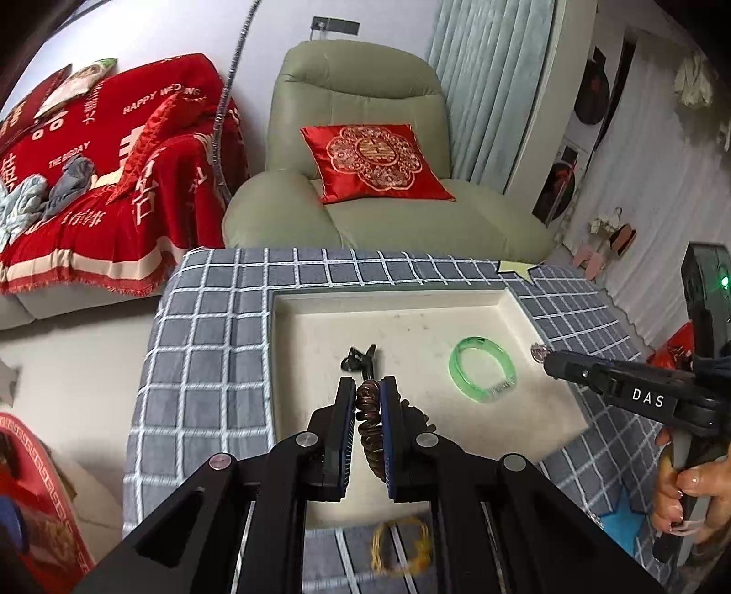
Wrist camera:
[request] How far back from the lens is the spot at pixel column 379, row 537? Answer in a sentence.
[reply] In camera coordinates, the spot at pixel column 379, row 537 has a depth of 5.7 inches.
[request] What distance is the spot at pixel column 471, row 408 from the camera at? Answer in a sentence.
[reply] The z-distance from the camera to the spot at pixel column 471, row 408 is 9.4 inches.
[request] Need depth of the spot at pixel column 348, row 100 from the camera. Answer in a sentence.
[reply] The scene depth at the spot at pixel column 348, row 100 is 33.7 inches.
